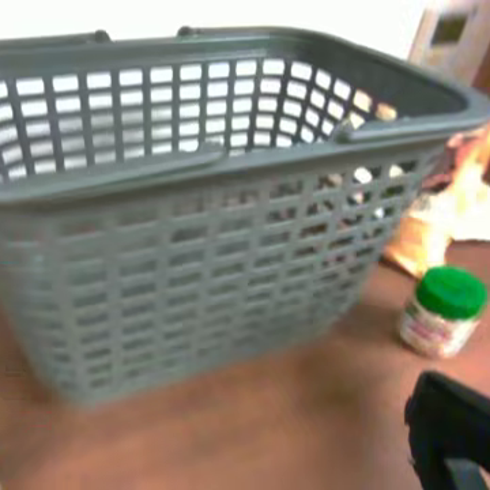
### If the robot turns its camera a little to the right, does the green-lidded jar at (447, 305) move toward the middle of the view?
yes

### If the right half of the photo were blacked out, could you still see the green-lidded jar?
no

